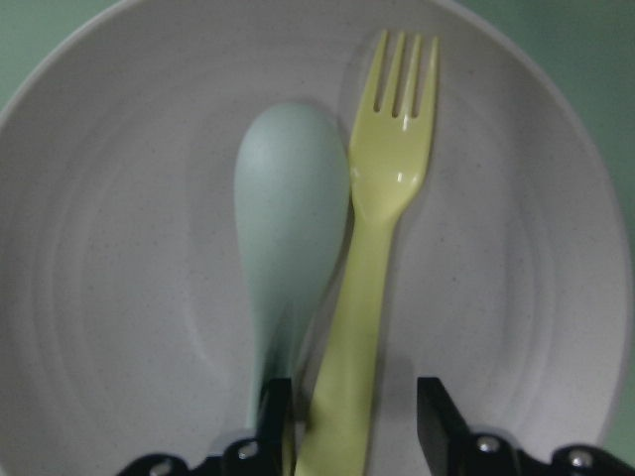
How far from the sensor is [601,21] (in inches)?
6.04

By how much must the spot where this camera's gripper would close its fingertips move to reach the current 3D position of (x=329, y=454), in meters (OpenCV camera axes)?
(-0.009, 0.013, -0.009)

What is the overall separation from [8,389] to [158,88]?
106 millimetres

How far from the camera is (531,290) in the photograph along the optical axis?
15.2 cm

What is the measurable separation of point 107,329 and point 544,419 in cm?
14.7

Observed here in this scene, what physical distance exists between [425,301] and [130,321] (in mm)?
101

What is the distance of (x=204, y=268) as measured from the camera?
15.7 cm

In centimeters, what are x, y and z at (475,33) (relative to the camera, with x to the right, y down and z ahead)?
(4.4, -5.7, 12.8)

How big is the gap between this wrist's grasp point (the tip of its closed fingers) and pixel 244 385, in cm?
3.9

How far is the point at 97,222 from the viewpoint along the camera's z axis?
154mm

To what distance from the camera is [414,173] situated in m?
0.148

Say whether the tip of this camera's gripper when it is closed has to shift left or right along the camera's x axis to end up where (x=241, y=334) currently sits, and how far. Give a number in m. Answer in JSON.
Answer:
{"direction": "left", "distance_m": 0.039}

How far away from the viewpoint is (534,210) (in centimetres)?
14.7

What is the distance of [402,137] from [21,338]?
139 millimetres

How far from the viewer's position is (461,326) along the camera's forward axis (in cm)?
15.7

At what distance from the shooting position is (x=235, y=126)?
15.2 cm

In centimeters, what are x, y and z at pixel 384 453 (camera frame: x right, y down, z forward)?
(2.3, 7.4, 16.0)

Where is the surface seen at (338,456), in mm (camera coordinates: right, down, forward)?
(7, 72, 152)

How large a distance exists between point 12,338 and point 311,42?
13.4 centimetres

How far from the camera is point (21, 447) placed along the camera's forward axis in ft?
0.466

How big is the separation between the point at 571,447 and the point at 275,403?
7.8cm

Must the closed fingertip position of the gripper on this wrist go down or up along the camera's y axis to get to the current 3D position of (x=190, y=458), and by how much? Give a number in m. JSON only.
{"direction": "down", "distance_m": 0.019}
